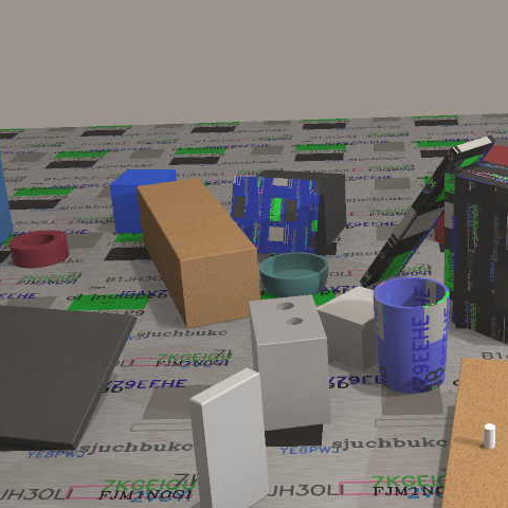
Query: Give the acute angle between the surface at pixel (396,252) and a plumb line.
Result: 37°
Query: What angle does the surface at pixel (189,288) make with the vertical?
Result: 0°
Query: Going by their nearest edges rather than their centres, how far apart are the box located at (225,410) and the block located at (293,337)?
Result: 0.062 m
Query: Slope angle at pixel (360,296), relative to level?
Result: 0°
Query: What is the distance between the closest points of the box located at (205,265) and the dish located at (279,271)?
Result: 0.014 m
